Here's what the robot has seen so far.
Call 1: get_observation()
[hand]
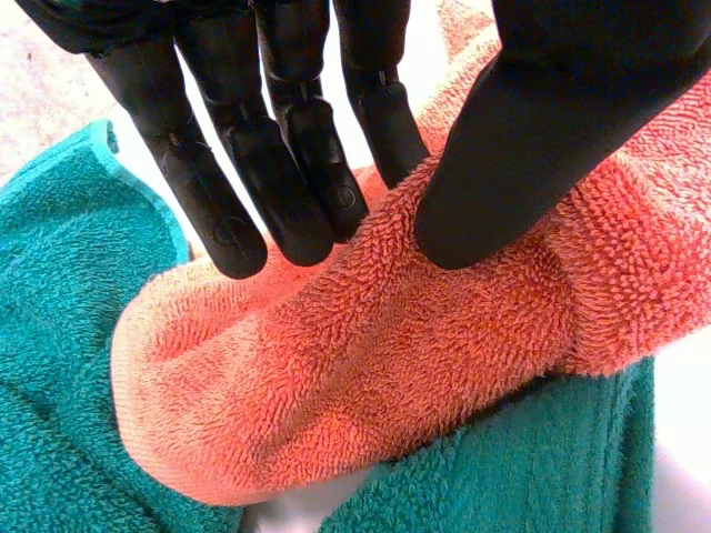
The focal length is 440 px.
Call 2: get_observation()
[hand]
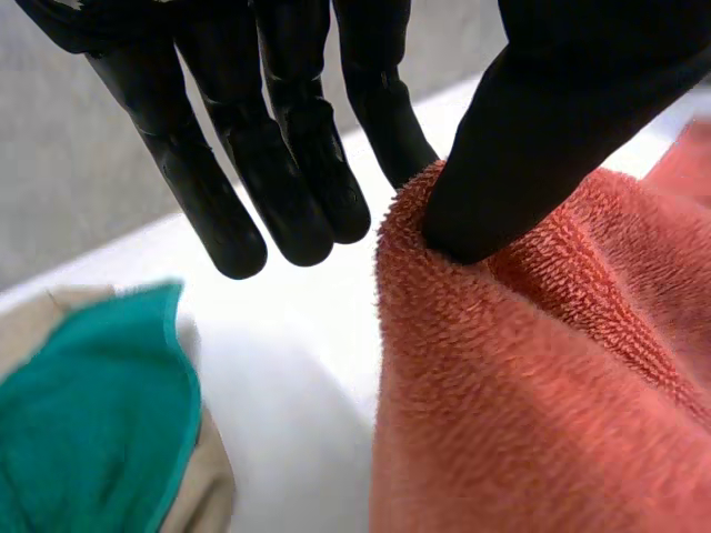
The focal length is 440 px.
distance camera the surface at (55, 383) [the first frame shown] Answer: 20cm.
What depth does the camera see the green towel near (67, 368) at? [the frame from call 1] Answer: 20cm.
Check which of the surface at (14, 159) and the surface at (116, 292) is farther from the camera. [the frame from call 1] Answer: The surface at (14, 159).
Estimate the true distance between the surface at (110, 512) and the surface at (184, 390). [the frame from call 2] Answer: 8cm.
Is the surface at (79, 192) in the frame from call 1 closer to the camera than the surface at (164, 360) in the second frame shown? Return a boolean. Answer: True
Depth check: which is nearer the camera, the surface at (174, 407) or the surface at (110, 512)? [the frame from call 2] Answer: The surface at (110, 512).
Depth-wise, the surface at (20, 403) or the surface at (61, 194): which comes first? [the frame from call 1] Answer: The surface at (20, 403).
